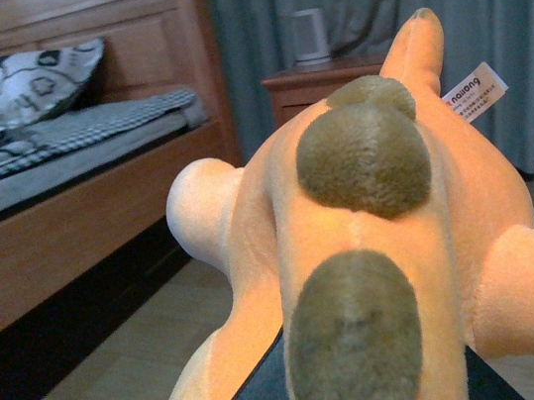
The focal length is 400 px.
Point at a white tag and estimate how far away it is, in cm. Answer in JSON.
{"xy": [482, 87], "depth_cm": 19.0}
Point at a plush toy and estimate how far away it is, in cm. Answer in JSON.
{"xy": [374, 232], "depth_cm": 6.3}
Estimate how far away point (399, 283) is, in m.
0.058
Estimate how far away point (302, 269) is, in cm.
6.2
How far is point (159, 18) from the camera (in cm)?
109.2
